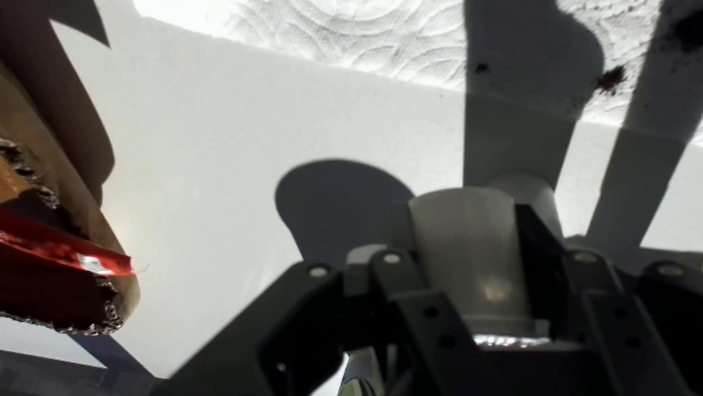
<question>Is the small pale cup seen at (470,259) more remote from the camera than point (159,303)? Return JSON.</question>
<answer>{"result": false}</answer>
